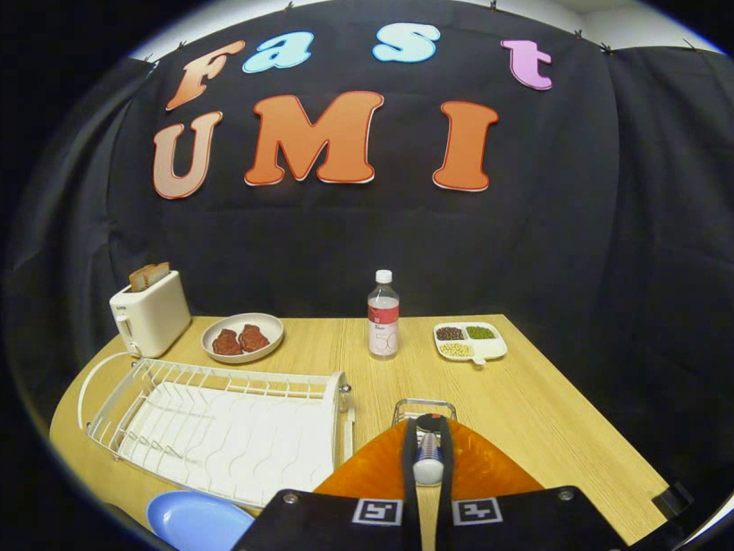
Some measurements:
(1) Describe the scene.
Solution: A gripper reaches over a table holding a toaster with bread, a plate of reddish-brown food, a bottle with a white cap, a white dish rack and a divided dish of small beans or grains. Part of a blue dish shows at the lower left. Behind the table, a black curtain carries colorful letters reading "Fast UMI".
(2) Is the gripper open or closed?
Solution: The gripper's fingers look nearly closed, with a small silvery-white object between them.
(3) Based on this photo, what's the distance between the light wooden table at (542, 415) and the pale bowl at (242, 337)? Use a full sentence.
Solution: Measured in 3D, the distance from the light wooden table at (542, 415) to the pale bowl at (242, 337) is 604mm.
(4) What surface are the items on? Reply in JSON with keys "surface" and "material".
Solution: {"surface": "table", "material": "light wood or wood-look"}
